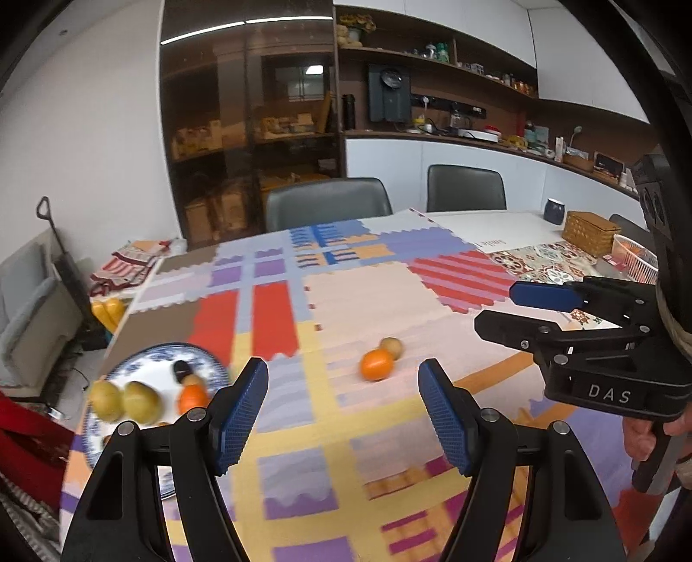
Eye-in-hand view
Pixel (x=370, y=255) closer than pixel (x=355, y=115)?
Options: No | Yes
-> Yes
Check: pixel (x=322, y=241) nearer than 40 cm to camera?
Options: Yes | No
-> No
How far back from the lens is pixel (x=163, y=401)?
Options: 8.2 cm | 13.9 cm | 4.8 cm | 23.7 cm
-> 23.7 cm
I need to know if pixel (x=352, y=172) is closer than 53 cm to the camera.
Options: Yes | No
-> No
